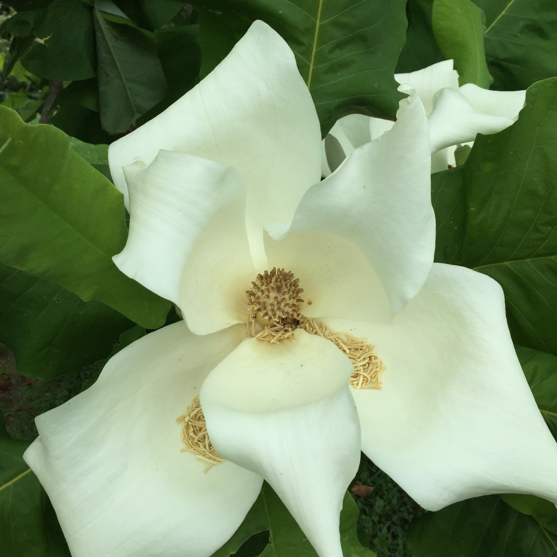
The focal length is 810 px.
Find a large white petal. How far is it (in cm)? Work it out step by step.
Location: (242, 126)
Opposite edges: (110, 145), (317, 118)
Span in the image = √((317 - 110)² + (145 - 118)²) = 209 px
Actual span ≈ 10.7 cm
Distance from the camera = focal length · actual span / span in the image = 810 · 10.7 / 209 = 41.5 cm
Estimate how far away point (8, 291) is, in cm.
49.0
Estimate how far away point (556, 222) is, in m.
0.480
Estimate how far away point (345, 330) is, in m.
0.452
